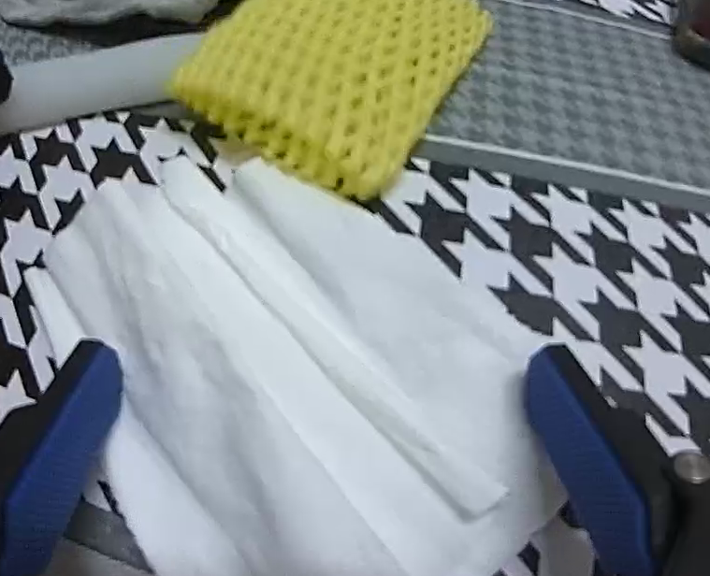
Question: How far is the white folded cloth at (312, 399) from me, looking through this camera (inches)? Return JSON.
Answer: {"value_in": 4.5}

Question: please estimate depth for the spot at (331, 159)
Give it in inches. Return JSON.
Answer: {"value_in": 5.8}

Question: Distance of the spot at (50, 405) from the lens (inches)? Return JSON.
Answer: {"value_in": 3.4}

